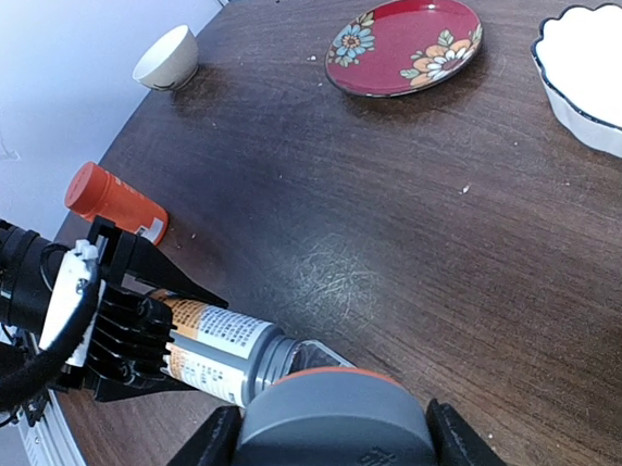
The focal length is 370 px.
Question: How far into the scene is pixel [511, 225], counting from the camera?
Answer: That's 21.2 centimetres.

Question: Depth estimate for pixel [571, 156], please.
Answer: Pixel [571, 156] sits about 20.7 centimetres away.

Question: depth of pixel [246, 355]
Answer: I'd estimate 18.1 centimetres.

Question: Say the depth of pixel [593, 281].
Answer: Maybe 17.1 centimetres.

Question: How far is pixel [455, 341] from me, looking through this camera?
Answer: I'd say 20.0 centimetres.

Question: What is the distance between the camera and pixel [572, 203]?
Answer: It's roughly 19.5 centimetres from the lens.

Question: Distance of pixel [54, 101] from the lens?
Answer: 51.8 centimetres, roughly.

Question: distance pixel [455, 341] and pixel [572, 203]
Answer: About 11.8 centimetres apart.

